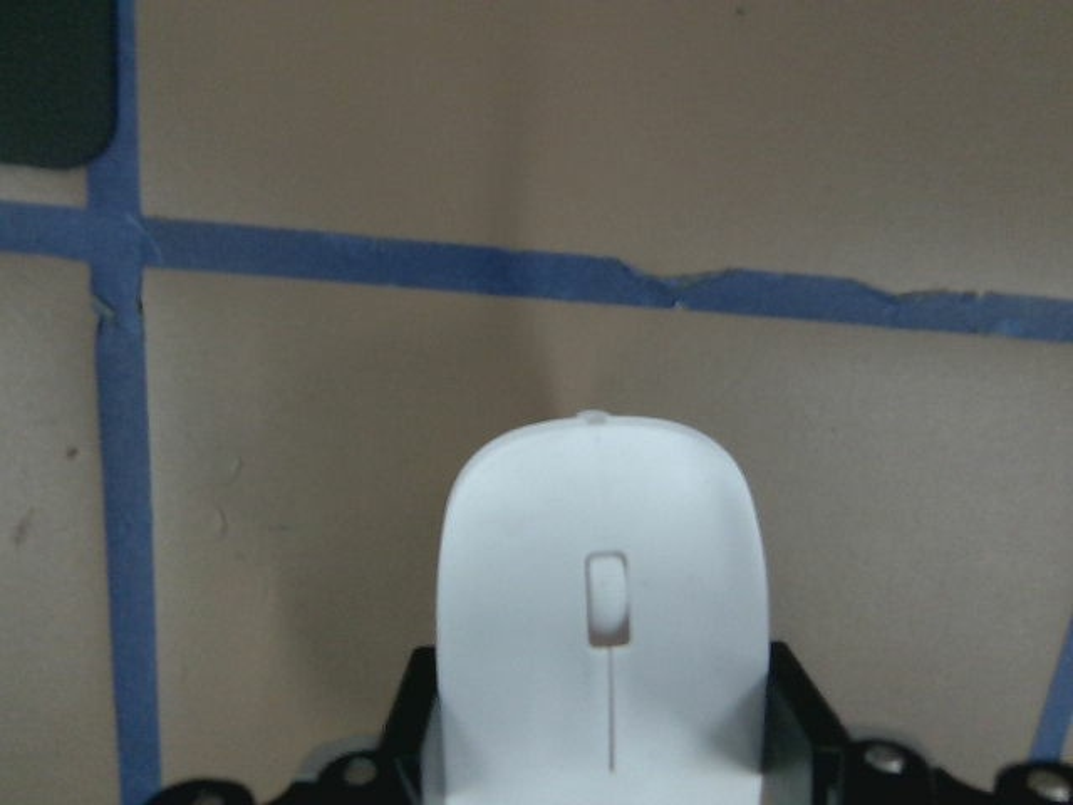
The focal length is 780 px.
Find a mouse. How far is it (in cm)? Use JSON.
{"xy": [601, 586], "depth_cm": 13.8}
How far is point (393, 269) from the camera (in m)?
0.163
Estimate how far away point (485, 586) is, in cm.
13.7
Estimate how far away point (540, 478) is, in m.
0.138
